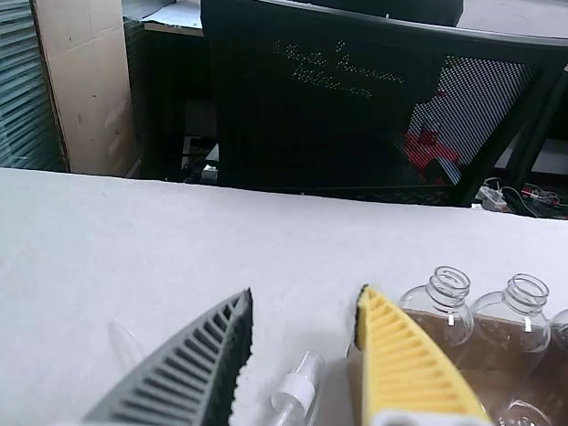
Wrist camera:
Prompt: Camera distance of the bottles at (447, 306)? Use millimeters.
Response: 219

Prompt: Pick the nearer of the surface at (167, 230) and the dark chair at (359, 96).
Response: surface at (167, 230)

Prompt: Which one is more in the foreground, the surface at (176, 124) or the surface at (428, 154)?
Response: surface at (428, 154)

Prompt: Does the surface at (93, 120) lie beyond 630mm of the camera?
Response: yes

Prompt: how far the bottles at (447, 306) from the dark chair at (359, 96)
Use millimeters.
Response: 418

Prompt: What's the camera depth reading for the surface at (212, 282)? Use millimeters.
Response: 353

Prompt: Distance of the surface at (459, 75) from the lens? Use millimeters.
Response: 536

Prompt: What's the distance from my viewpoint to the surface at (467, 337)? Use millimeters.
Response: 233

